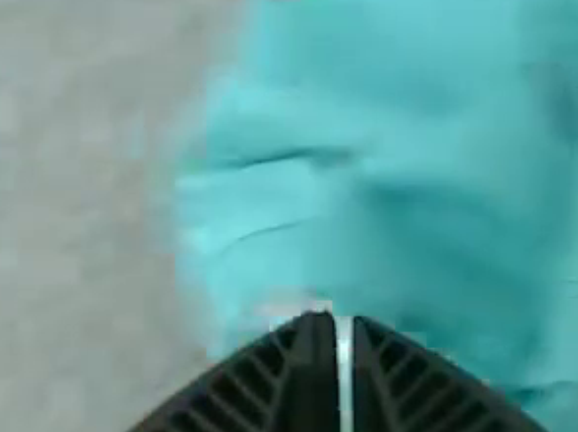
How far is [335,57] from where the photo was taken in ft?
0.64

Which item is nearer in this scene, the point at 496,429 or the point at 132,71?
the point at 496,429

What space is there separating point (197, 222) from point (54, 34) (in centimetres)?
8.3

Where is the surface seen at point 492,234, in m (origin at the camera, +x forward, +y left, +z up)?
(0.176, -0.040, -0.004)

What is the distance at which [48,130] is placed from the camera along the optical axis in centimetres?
24.4

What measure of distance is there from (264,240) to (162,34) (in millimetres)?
78

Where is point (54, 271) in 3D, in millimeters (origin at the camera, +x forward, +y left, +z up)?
(234, 59, -14)

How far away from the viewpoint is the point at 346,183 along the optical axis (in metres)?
0.18

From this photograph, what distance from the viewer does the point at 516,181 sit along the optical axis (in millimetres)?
176

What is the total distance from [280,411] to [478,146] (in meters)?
0.09

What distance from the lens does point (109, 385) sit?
0.22 meters

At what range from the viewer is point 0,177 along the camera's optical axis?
245mm

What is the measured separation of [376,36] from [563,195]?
5.4 cm

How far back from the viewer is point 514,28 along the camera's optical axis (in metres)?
0.18

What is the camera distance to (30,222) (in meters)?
0.24

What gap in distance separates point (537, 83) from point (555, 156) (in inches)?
0.65

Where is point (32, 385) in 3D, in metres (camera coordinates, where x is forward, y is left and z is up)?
(0.228, 0.062, -0.041)

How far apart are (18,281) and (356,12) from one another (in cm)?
11.0

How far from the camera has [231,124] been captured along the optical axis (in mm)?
198
